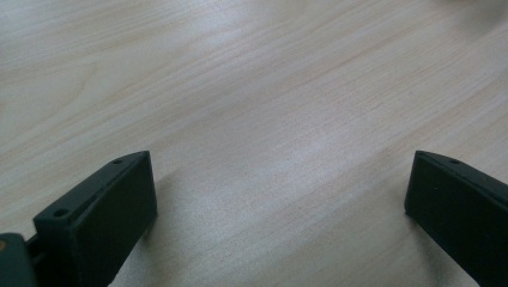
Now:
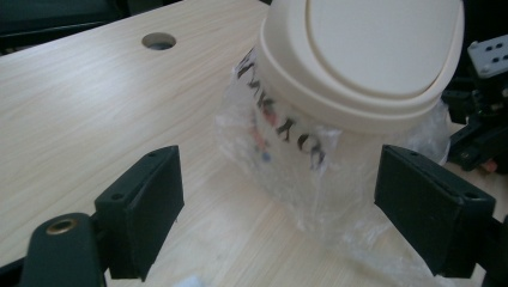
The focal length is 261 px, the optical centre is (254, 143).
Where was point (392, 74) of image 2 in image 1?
out of view
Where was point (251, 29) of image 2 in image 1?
out of view
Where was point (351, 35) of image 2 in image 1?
out of view
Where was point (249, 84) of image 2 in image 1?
out of view
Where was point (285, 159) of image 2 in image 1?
out of view
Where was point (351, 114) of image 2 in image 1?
out of view
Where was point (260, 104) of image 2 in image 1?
out of view
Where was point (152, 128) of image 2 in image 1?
out of view
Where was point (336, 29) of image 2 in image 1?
out of view
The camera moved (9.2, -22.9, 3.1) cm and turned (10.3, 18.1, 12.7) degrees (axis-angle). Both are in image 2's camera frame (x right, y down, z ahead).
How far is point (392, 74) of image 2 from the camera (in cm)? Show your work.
Match in image 1: out of view, so can't triangulate
Depth by eye: about 15.1 cm
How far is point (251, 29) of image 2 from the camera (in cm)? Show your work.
Match in image 1: out of view, so can't triangulate
Depth by eye: about 45.4 cm
